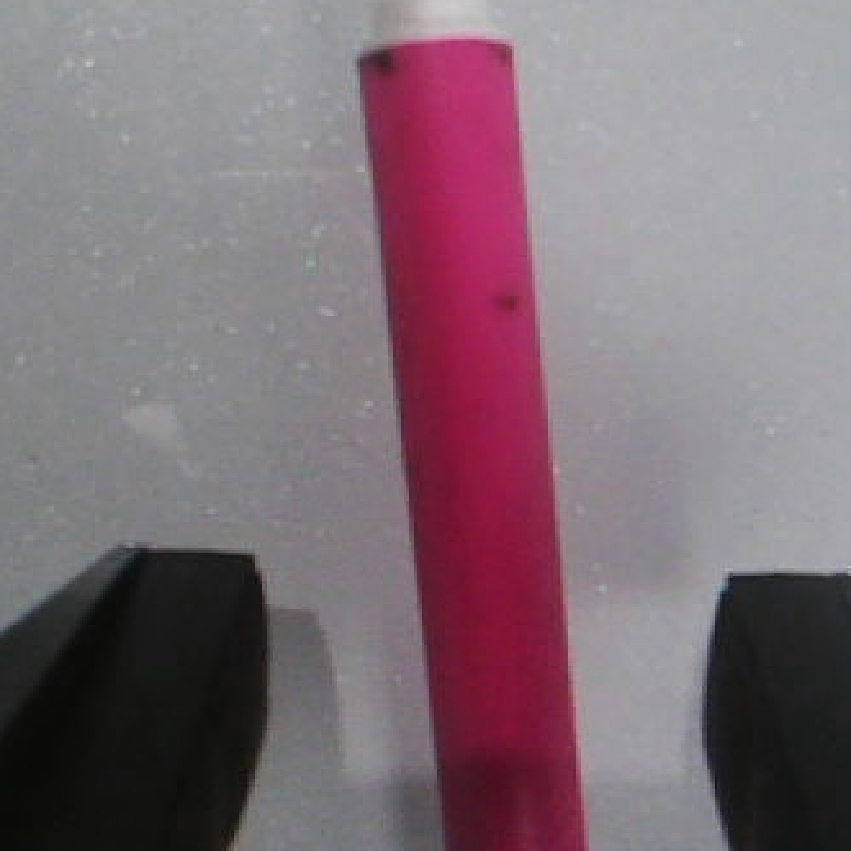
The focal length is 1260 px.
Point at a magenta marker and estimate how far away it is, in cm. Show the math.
Position in the image: (440, 96)
Edges: (413, 522), (554, 509)
Apparent size = sqrt((554 - 413)^2 + (522 - 509)^2) = 142 px
Physical size ≈ 1.4 cm
Distance = focal length * physical size / apparent size = 1260 * 1.4 / 142 = 12.4 cm
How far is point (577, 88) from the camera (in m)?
0.14
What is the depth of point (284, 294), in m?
0.14
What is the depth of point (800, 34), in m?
0.14
